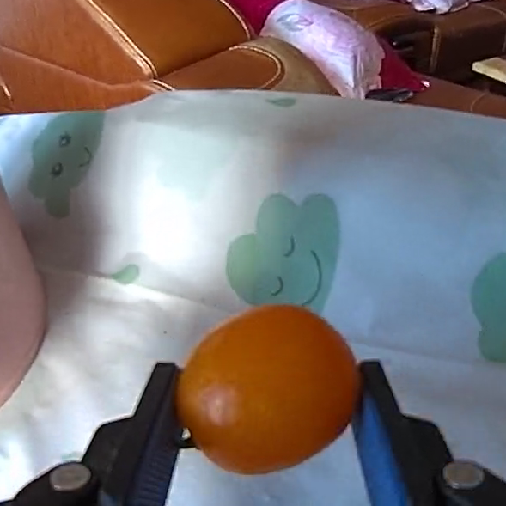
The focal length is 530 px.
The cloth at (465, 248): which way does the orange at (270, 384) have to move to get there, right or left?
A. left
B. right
B.

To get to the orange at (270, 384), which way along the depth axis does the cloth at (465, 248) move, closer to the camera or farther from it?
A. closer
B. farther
A.

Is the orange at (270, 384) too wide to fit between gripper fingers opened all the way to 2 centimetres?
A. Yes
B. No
A.

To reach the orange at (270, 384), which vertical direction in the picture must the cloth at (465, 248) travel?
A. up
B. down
B.

